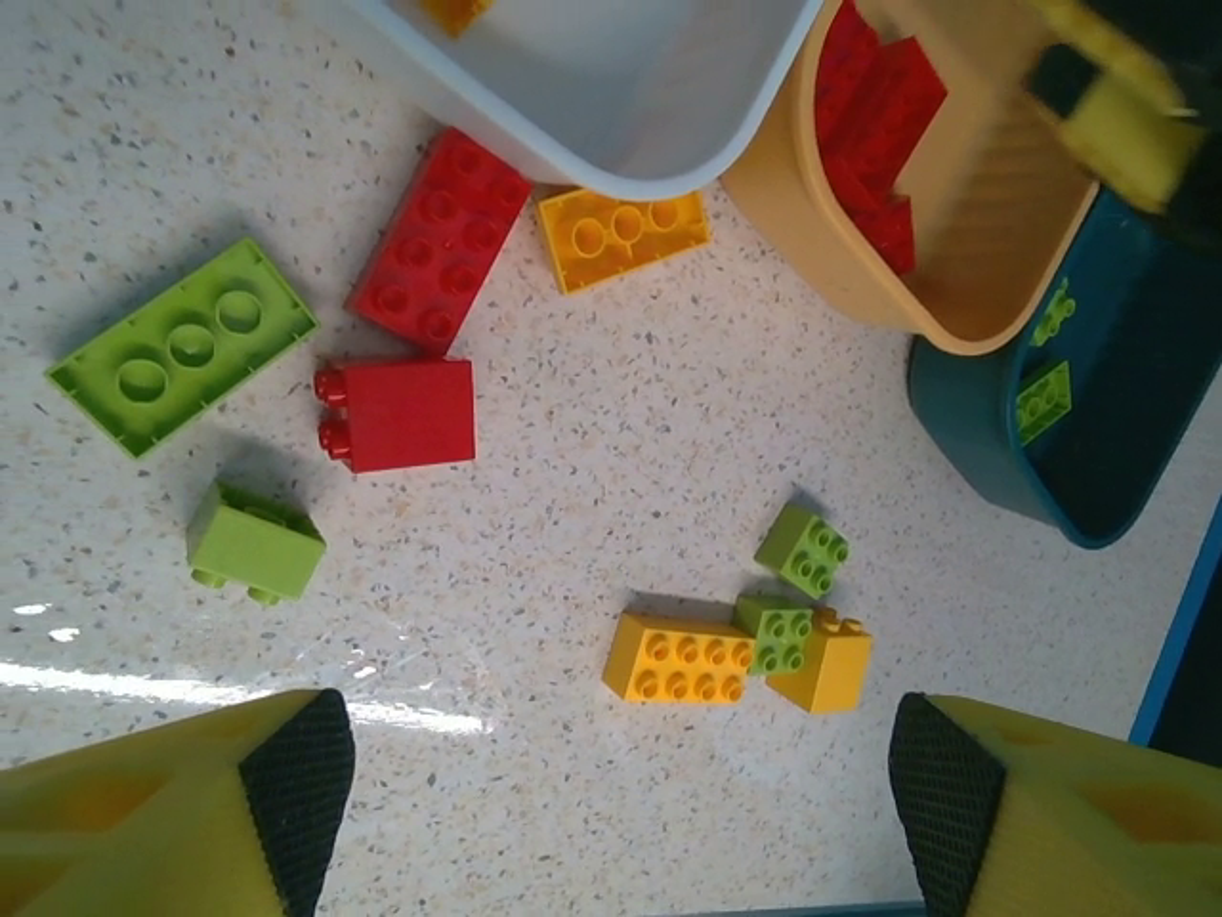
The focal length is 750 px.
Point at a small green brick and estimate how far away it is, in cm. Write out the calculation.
Position in the image: (254, 543)
Edges: (194, 525), (315, 565)
Span in the image = √((315 - 194)² + (565 - 525)²) = 127 px
Physical span ≈ 3.5 cm
Depth = focal length · physical span / span in the image = 750 · 3.5 / 127 = 20.7 cm
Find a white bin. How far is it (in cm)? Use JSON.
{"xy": [632, 98], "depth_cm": 26.6}
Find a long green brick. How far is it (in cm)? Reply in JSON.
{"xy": [182, 344], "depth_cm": 20.7}
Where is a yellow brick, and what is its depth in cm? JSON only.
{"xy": [621, 235], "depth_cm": 25.9}
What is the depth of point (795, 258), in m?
0.31
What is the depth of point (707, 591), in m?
0.34
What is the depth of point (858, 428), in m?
0.37
